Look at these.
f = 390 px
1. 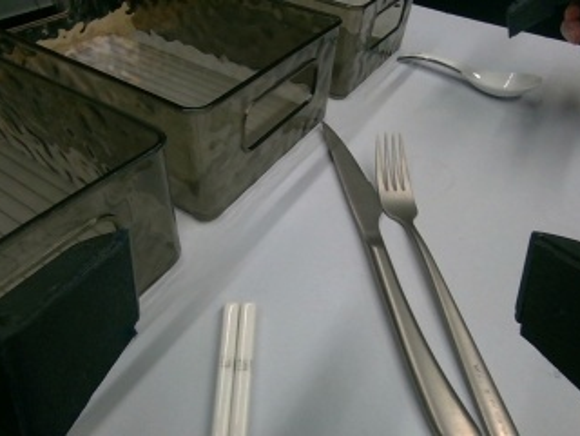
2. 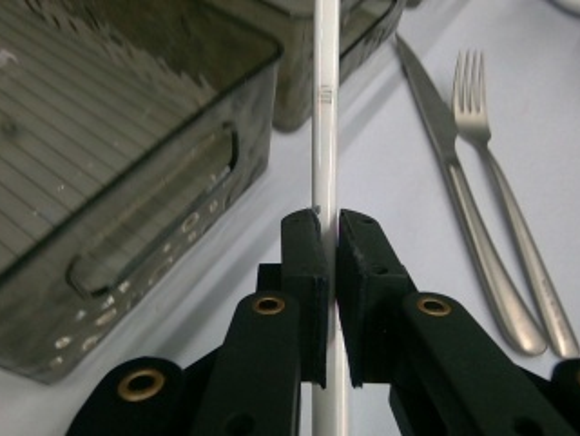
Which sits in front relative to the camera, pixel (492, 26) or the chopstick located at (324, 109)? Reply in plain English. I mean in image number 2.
That's the chopstick located at (324, 109).
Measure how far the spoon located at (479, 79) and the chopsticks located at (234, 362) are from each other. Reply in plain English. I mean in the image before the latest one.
Around 0.344 meters.
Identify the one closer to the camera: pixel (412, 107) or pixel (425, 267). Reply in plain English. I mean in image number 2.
Pixel (425, 267).
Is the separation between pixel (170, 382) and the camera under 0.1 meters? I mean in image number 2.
yes
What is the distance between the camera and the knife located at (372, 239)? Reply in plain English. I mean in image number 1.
Depth: 0.233 meters.
